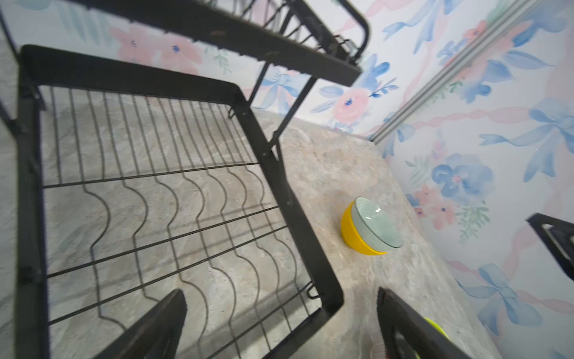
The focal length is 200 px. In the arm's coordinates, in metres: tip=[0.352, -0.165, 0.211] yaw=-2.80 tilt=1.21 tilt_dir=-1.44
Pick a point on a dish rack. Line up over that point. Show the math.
Dish rack: pixel (160, 208)
Spot straight below the gripper: (201, 332)
Gap right in the image ≈ -0.085 m
Gap up in the image ≈ 0.123 m
Image right, in the arm's axes = (cos(yaw), sin(yaw)) = (cos(-2.80), sin(-2.80)) = (-0.942, -0.335)
Image up, in the arm's axes = (-sin(yaw), cos(yaw)) = (0.335, -0.942)
Move = gap right × image right + gap up × image up = -0.085 × (-0.942, -0.335) + 0.123 × (0.335, -0.942) = (0.121, -0.087) m
Target = tip + move = (0.352, -0.165) + (0.121, -0.087) = (0.473, -0.252) m
Distance to move = √(0.121² + (-0.087)²) = 0.149 m
Lined up before the move (within 0.02 m)? 0.149 ≥ 0.02, so no
